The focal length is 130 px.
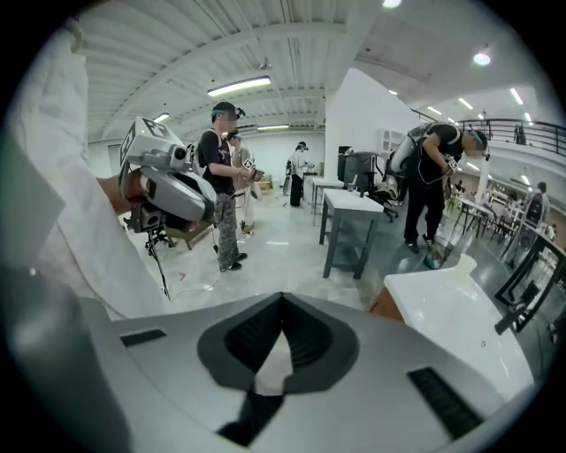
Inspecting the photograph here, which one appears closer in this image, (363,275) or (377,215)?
(377,215)

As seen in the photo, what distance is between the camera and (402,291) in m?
0.279

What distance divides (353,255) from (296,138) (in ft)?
17.342

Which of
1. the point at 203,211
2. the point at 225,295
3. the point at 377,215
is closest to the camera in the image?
the point at 203,211

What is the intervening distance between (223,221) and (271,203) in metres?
2.714

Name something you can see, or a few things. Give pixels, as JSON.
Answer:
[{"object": "counter", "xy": [451, 314]}]

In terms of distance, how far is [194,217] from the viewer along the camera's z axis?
126 mm

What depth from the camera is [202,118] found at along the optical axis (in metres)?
3.139

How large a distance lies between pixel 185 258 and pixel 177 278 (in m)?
0.387

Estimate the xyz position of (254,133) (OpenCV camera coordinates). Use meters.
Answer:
(-1.315, -3.986, 4.928)

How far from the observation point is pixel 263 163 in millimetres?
5383

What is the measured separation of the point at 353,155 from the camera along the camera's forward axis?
2203mm

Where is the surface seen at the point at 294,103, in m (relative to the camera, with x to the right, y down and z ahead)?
(0.290, -3.669, 3.113)

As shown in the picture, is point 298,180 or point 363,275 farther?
point 298,180

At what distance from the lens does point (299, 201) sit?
356.2cm

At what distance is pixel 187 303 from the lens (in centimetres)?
101.4

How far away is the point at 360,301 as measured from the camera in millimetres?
1025

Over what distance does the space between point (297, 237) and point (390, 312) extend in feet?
5.912
